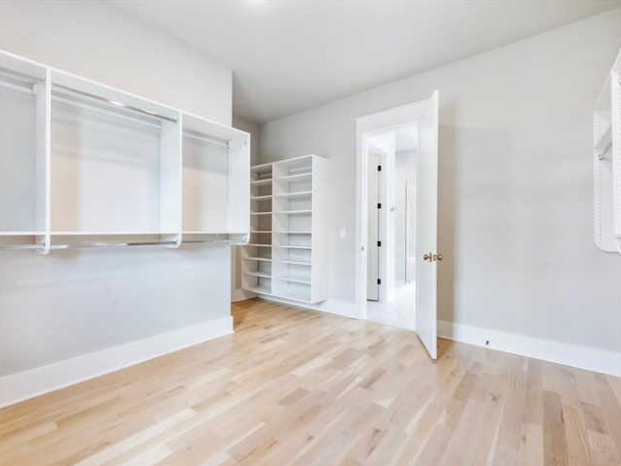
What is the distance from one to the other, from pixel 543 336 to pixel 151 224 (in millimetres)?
3425

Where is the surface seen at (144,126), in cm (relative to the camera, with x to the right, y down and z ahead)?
(-136, -88, 242)

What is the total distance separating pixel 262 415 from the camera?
1.71 metres

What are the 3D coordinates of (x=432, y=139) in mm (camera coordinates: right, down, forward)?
(1049, -803, 2545)

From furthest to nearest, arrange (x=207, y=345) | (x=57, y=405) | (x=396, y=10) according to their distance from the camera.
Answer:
(x=207, y=345), (x=396, y=10), (x=57, y=405)

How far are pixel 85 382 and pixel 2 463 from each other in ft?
2.45

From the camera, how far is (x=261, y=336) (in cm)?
299

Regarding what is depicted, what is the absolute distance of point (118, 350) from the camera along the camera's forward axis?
2264 mm

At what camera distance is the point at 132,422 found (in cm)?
164

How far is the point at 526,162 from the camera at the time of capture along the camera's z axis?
8.41 ft

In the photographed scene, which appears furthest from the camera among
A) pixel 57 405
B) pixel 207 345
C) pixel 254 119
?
pixel 254 119

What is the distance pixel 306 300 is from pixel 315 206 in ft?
3.98

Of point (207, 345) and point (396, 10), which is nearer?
point (396, 10)

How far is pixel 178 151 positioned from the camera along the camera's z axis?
236 centimetres

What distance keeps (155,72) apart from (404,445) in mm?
3217

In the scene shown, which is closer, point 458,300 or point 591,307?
point 591,307

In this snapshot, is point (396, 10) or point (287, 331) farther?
point (287, 331)

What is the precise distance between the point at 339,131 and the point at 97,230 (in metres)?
2.87

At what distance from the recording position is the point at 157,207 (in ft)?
8.20

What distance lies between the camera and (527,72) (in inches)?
102

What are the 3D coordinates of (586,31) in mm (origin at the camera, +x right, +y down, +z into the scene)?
(2187, -1595, 2341)

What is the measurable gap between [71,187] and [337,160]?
2.78 m

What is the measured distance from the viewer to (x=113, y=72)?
7.46 ft
